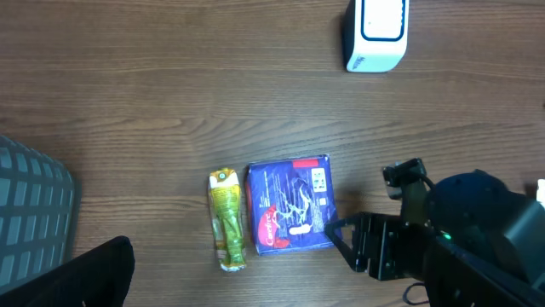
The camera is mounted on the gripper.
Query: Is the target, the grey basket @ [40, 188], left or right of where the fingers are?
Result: left
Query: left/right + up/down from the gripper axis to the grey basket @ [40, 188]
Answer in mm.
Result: left: 267 / down: 101
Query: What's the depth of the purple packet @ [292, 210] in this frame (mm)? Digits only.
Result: 378
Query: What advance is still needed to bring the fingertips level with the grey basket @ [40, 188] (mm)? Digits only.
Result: 192
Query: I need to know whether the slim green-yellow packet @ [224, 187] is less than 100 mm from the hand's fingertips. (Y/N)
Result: N
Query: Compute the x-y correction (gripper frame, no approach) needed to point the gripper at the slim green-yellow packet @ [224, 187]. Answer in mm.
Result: left: 68 / down: 134
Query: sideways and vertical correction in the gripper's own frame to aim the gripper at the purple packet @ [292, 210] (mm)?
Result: right: 25 / down: 163
